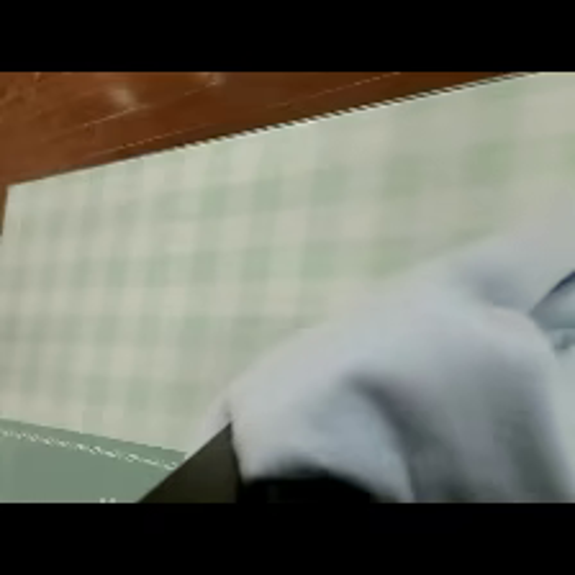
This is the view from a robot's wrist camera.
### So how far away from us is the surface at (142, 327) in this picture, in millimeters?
739

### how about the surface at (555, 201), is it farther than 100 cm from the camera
no

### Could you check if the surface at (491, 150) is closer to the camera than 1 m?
yes

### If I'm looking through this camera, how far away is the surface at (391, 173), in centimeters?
55.5

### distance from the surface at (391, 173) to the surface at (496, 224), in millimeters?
113

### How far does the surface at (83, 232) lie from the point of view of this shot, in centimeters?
84.2

